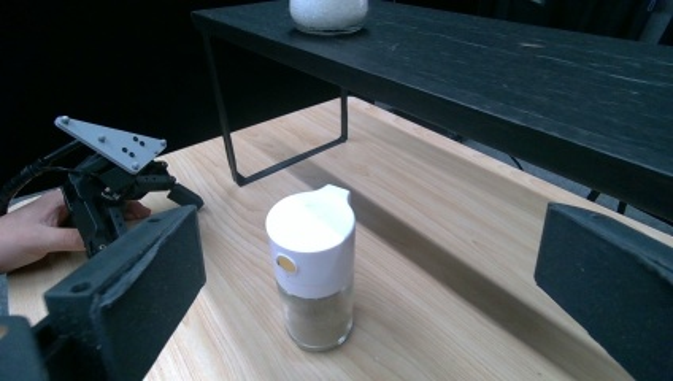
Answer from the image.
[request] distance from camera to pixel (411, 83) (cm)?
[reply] 17.6 centimeters from the camera.
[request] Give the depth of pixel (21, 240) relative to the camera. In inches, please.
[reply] Depth: 12.4 inches.
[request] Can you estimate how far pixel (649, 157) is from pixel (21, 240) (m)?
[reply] approx 0.447 meters
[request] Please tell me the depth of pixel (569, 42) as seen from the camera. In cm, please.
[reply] Roughly 24.8 centimeters.
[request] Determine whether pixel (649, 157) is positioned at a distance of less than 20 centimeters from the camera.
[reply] yes
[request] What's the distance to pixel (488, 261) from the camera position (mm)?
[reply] About 349 millimeters.
